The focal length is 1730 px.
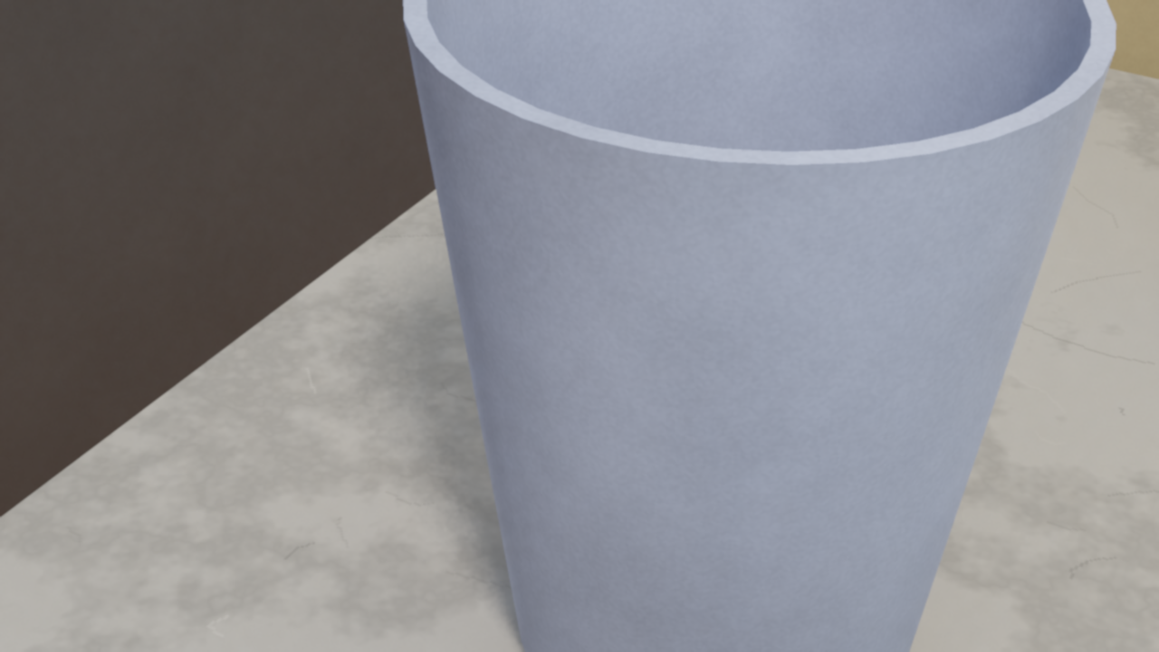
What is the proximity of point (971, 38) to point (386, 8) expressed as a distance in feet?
1.832

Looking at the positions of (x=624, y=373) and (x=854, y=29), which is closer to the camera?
(x=624, y=373)

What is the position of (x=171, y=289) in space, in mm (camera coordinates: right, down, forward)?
(-166, -15, 706)

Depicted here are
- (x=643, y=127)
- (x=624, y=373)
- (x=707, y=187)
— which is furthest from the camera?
(x=643, y=127)

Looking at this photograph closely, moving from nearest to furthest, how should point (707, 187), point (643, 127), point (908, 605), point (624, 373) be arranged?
point (707, 187) < point (624, 373) < point (908, 605) < point (643, 127)

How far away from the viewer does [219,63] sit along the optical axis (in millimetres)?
691

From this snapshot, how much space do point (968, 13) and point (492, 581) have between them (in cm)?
12.2

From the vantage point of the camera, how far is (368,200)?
815mm

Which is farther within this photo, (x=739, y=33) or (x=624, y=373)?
(x=739, y=33)

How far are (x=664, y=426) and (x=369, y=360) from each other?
5.60 inches

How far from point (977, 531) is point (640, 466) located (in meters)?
0.106

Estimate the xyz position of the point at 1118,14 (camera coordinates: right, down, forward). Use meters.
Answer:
(0.142, -0.082, 0.456)

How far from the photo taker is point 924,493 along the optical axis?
23.4 cm

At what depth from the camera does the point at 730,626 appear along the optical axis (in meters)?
0.239

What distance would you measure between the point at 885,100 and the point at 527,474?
8.3cm

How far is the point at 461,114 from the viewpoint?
0.207 metres

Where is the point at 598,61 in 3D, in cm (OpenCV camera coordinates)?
(0.3, -4.1, 26.9)

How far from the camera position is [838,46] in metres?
0.269

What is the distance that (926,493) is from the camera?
0.235 meters

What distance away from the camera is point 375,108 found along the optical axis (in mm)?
798

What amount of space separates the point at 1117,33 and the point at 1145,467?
0.176 metres

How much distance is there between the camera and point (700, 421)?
0.704 ft

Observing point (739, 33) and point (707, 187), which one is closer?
point (707, 187)
